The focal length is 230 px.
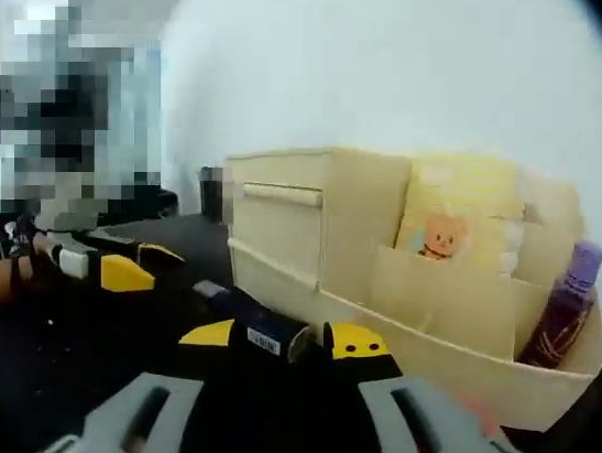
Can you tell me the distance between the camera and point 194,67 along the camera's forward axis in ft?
2.721

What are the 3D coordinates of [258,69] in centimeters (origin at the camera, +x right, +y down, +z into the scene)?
(-10.6, -40.6, 49.9)

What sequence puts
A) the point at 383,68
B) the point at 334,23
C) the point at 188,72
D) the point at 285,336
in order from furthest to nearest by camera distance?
1. the point at 188,72
2. the point at 334,23
3. the point at 383,68
4. the point at 285,336

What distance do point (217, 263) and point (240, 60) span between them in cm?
59.9

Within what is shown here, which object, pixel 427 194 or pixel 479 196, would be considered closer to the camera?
pixel 479 196

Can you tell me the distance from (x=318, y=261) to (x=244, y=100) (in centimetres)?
57.6

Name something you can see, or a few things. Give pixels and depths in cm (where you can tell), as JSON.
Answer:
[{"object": "white label", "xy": [254, 333], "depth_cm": 15.6}, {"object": "purple bottle", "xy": [568, 304]}, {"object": "cabinet", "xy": [287, 222], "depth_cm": 16.8}, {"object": "cream side organizer", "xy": [463, 333], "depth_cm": 13.6}, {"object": "orange bear", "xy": [441, 240], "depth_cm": 18.2}]

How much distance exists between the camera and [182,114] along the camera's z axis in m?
1.004

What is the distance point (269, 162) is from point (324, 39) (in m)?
0.358

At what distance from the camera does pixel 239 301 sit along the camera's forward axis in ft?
0.617

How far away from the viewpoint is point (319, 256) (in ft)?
0.497

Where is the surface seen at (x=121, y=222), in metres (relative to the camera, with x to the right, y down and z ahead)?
(-0.967, -0.011, 0.988)

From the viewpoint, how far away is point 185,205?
3.591 ft

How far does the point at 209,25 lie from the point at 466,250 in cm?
116.8

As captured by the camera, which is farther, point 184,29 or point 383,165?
point 184,29

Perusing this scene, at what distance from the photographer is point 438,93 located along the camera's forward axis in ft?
0.773

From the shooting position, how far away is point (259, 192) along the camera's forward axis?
0.185 metres

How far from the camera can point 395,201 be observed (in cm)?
20.9
